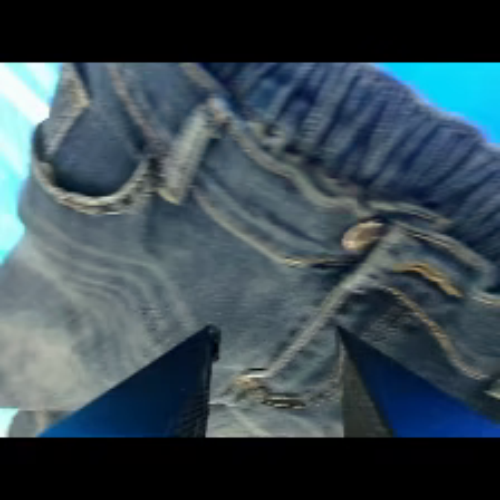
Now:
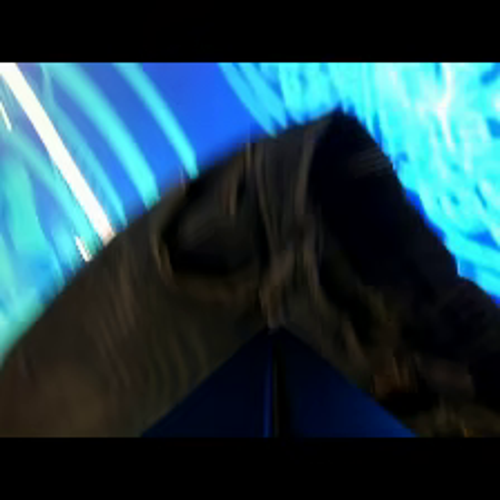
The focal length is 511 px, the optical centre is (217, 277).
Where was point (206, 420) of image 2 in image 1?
on the gripper
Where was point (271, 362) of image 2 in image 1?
on the gripper
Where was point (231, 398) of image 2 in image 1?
on the gripper
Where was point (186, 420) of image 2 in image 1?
on the gripper
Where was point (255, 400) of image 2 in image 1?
on the gripper
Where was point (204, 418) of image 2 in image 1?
on the gripper
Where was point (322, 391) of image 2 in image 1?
on the gripper
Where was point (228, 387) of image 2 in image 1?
on the gripper
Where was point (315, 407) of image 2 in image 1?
on the gripper
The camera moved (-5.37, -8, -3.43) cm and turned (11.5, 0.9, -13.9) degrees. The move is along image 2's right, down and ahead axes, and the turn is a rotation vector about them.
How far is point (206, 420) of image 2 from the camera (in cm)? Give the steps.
Same point in image 1: it moves with the camera, so can't triangulate
Depth by eye ≈ 10.4 cm
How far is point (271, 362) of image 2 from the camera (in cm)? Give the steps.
Same point in image 1: it moves with the camera, so can't triangulate
Depth by eye ≈ 13.8 cm
